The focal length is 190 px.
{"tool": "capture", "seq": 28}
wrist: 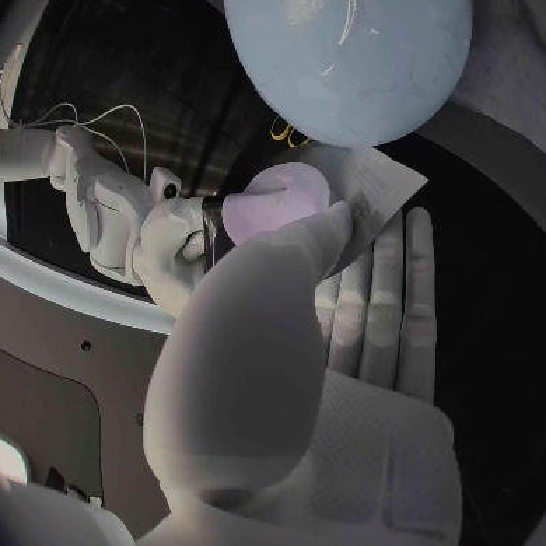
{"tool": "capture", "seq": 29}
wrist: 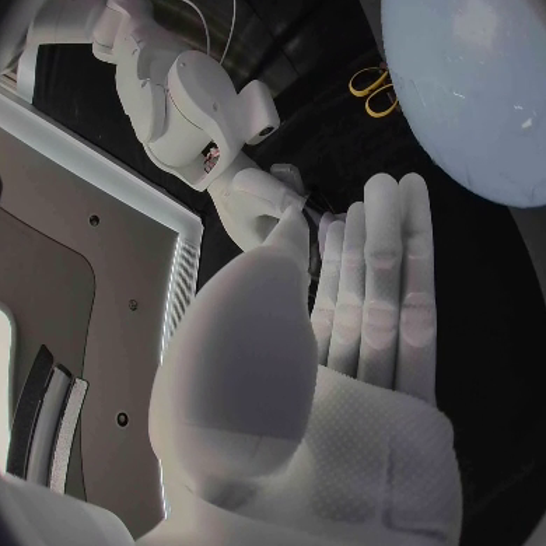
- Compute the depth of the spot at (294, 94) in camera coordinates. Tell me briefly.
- It's 38.9 inches away.
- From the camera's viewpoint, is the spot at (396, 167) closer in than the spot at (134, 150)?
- yes
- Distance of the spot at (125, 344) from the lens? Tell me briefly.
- About 39.7 inches from the camera.
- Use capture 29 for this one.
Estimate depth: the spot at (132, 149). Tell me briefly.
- Depth: 43.6 inches.
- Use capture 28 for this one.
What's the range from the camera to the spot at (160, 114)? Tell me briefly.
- The spot at (160, 114) sits about 33.3 inches away.
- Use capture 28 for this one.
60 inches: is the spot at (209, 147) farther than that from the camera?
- no
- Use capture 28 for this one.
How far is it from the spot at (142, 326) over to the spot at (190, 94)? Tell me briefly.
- approx 54.2 inches
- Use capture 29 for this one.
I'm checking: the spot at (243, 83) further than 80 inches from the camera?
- no
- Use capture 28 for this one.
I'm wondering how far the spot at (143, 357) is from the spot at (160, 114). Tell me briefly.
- Approximately 51.7 inches.
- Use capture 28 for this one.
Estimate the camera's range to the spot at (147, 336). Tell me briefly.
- About 51.7 inches from the camera.
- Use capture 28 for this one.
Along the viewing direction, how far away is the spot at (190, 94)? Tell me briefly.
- About 33.7 inches from the camera.
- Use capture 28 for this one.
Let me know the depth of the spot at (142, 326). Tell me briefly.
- 52.1 inches from the camera.
